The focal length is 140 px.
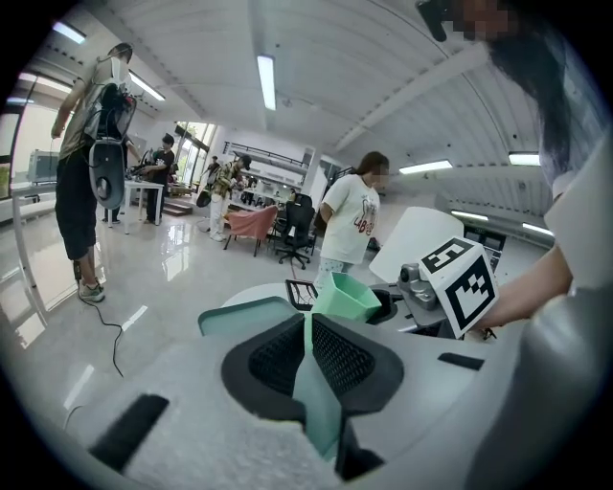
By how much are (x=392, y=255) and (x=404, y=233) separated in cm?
5.3

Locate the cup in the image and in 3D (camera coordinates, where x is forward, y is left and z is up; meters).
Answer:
(345, 298), at (0.132, -0.036, -0.052)

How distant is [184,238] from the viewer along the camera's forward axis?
1.920 meters

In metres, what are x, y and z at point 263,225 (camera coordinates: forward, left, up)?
(2.204, 0.682, 0.294)

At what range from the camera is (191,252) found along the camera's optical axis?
1672 mm

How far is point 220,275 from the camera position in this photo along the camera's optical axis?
4.885 feet

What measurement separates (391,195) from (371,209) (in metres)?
5.180

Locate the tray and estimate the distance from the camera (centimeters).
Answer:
[244,311], 32.4 centimeters

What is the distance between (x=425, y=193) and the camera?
149.26 inches

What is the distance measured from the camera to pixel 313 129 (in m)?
2.877

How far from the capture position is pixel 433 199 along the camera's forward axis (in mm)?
3574

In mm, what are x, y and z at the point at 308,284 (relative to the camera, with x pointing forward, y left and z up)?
(550, -6, -159)

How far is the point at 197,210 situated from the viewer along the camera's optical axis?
3.264 meters

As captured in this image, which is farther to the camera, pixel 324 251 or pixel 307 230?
pixel 307 230

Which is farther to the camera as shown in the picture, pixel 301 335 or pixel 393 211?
pixel 393 211

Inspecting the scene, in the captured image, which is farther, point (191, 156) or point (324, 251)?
point (191, 156)

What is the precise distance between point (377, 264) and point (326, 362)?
0.254 metres

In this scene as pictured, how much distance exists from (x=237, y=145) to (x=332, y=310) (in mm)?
5467

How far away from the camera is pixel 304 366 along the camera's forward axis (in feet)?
0.751
